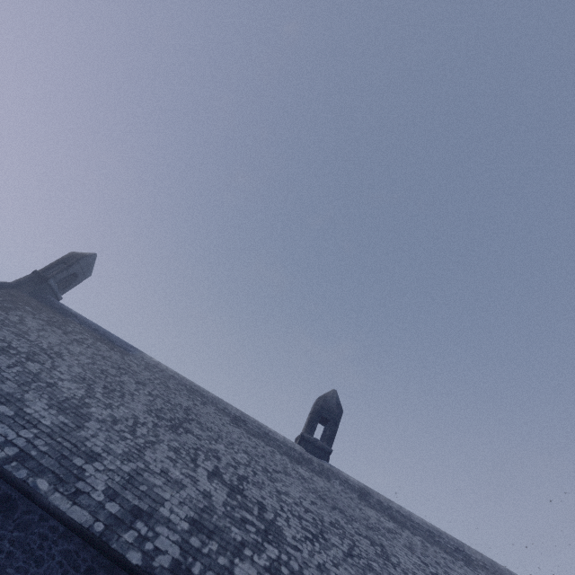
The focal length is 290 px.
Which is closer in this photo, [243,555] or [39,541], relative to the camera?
[39,541]

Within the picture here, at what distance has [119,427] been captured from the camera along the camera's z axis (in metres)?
10.4

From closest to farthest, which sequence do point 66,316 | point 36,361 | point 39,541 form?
point 39,541, point 36,361, point 66,316

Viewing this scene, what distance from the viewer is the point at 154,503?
832cm

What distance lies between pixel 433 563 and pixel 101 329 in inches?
783

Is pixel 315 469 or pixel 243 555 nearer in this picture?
pixel 243 555

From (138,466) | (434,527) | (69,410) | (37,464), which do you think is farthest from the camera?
(434,527)

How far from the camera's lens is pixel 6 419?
8.66m

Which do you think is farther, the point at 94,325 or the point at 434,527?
the point at 94,325

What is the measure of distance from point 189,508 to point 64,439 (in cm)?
442

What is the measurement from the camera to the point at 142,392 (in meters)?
13.2

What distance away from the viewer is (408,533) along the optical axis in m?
12.9

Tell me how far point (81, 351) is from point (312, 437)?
40.8 ft

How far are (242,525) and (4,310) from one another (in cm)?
1479

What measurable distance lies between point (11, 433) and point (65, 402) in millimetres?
2017

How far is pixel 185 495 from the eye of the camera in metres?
9.05

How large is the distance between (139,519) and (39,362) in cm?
796

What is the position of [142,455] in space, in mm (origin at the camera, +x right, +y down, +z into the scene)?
(-4901, 5690, 9711)

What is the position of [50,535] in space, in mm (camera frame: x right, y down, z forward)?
(-5632, 5889, 6840)

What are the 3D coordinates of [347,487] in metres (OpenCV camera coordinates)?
(2.92, 9.77, 14.05)

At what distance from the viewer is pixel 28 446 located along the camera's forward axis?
8156mm

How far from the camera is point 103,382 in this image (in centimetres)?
1242

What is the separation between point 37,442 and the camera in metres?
8.41
